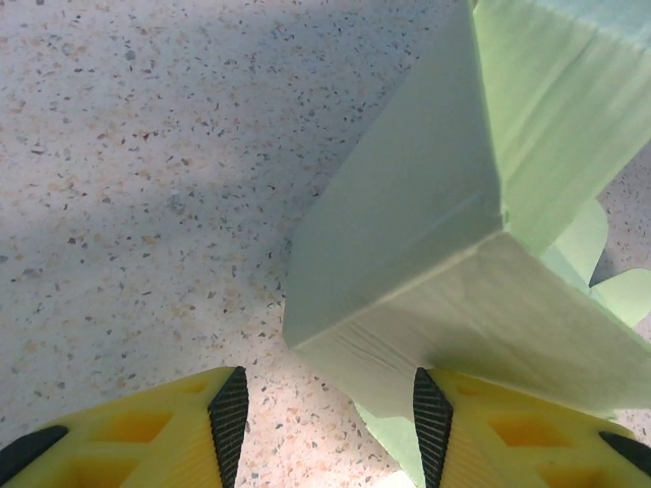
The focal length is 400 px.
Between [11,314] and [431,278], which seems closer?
[431,278]

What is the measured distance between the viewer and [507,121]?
7.3cm

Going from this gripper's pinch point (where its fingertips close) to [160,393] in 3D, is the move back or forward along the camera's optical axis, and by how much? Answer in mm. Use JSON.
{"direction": "back", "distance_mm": 19}

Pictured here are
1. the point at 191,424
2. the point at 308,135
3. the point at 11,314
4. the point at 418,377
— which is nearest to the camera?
the point at 191,424

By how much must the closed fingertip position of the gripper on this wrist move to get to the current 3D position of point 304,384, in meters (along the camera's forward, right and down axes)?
(0.074, -0.010, 0.025)

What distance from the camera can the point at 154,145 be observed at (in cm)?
16.8

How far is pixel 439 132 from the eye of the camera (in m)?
0.078

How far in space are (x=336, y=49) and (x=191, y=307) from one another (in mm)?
158

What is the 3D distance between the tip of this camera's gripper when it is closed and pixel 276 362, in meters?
0.076

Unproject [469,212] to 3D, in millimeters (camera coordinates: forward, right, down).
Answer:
(62, 23, -5)

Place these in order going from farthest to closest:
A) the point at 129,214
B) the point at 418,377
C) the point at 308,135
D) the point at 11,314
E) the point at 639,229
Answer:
the point at 639,229
the point at 308,135
the point at 129,214
the point at 11,314
the point at 418,377

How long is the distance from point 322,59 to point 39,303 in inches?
6.83

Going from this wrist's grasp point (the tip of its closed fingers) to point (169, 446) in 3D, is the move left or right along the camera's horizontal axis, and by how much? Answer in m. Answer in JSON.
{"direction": "left", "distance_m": 0.024}

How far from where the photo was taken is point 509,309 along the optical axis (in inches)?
2.66

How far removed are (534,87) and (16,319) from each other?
167 millimetres

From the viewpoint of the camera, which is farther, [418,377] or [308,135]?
[308,135]

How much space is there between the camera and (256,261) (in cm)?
17.2

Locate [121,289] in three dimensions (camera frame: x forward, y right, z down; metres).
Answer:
(0.150, -0.078, 0.017)

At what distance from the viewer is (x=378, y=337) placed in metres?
0.095

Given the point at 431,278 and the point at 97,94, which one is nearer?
the point at 431,278

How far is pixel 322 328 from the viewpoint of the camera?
0.356 ft

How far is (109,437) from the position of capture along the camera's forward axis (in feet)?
0.205

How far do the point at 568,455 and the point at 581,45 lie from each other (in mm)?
62

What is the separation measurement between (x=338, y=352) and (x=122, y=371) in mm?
84

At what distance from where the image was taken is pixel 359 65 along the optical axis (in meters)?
0.222

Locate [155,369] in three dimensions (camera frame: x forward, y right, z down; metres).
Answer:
(0.147, -0.064, 0.047)

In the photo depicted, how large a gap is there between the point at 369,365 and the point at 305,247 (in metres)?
0.054
